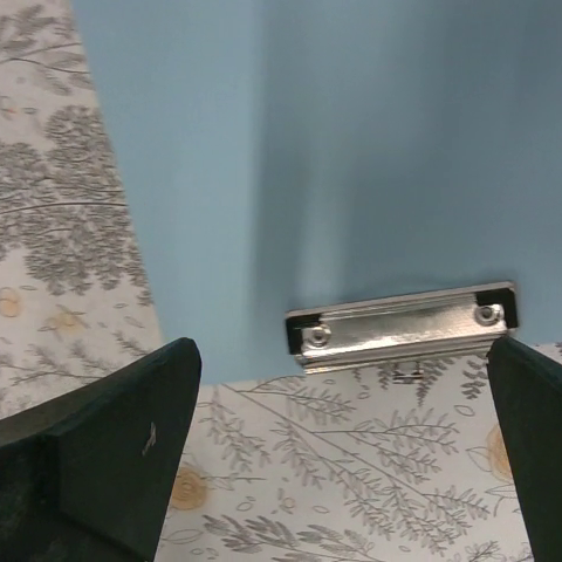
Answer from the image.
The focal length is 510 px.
### what length is the metal clip located at (x=441, y=322)
A: 0.048 m
B: 0.012 m
C: 0.024 m
D: 0.097 m
D

### how wide the metal clip located at (x=441, y=322) is?
A: 0.028 m
B: 0.015 m
C: 0.104 m
D: 0.054 m
A

